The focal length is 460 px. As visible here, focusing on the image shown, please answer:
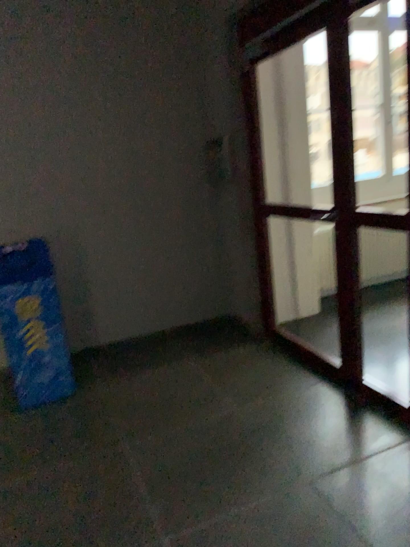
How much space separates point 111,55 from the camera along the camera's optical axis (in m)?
3.46

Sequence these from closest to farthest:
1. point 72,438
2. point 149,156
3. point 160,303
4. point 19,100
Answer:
point 72,438 → point 19,100 → point 149,156 → point 160,303

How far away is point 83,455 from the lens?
7.98 ft

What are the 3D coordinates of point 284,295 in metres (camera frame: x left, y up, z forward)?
(-0.70, -0.24, 3.96)

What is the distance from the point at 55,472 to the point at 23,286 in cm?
113

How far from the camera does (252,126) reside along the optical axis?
3.36 m

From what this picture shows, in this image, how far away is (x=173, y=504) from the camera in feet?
6.49

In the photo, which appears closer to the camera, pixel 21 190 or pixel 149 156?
pixel 21 190

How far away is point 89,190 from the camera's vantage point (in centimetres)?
357

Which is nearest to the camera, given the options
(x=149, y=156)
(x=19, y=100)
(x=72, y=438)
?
(x=72, y=438)

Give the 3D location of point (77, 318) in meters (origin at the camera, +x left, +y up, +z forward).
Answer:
(1.04, -0.41, 3.71)

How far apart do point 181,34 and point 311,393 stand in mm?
2879

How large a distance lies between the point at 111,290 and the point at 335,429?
212cm

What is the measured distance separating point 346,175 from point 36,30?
2.42 metres

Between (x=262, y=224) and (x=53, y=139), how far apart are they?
171 cm

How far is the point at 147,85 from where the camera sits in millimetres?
3596

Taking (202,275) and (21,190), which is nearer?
(21,190)

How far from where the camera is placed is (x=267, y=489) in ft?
6.61

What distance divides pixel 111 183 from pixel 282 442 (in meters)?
2.32

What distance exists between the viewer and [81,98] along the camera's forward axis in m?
3.44

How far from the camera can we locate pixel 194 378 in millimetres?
3189

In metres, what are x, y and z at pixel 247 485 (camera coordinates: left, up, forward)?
(-0.20, -0.98, 2.06)

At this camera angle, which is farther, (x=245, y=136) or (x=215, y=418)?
(x=245, y=136)
